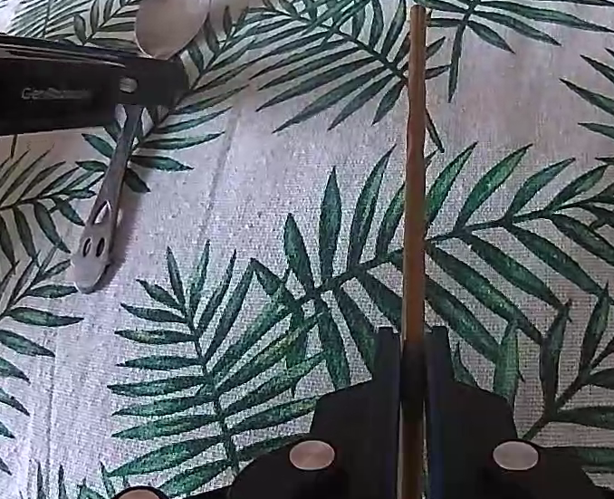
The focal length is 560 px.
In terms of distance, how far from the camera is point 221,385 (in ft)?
0.53

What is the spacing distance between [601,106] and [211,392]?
0.16 meters

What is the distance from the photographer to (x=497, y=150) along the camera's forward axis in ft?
0.56

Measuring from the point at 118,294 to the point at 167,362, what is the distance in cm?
3.4

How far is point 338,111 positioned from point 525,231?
3.21 inches

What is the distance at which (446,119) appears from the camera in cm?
18.2

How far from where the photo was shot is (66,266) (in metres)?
0.20

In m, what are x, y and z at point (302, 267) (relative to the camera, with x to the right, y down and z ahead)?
(-0.002, 0.006, 0.172)

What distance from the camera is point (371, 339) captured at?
0.15m

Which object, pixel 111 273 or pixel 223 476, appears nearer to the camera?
pixel 223 476

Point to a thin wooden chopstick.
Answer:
(415, 160)

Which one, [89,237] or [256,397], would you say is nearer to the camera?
[256,397]

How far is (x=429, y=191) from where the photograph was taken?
17.1 centimetres

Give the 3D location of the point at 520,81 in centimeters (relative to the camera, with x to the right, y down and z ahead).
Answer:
(7.5, -6.0, 18.1)

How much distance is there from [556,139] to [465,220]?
0.04 m

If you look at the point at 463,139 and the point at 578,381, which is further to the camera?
the point at 463,139

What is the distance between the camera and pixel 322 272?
16.9 centimetres

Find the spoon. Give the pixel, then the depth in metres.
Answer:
[174,11], 0.247 metres

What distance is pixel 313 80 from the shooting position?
209mm
